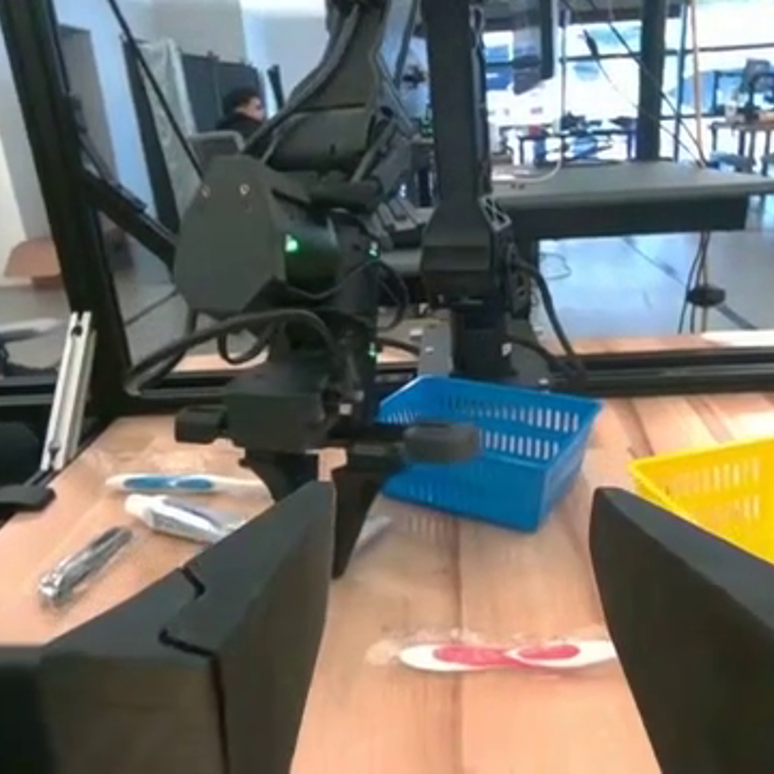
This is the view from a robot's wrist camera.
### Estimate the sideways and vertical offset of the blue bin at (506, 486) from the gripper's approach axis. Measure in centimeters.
5.0 right, 15.9 down

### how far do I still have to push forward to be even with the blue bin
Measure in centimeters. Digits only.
30.3

